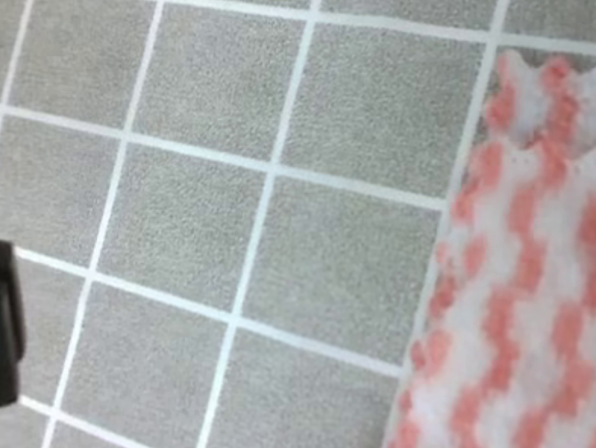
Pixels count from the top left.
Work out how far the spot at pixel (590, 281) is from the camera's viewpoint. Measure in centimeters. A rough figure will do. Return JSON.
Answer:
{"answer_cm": 18}
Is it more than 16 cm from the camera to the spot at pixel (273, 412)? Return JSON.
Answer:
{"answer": true}
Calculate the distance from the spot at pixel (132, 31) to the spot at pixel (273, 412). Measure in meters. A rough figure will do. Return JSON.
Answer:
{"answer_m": 0.11}
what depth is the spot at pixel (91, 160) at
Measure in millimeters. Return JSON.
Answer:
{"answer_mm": 260}
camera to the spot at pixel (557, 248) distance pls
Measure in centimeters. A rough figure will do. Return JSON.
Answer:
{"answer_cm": 19}
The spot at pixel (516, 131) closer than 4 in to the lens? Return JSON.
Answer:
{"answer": false}
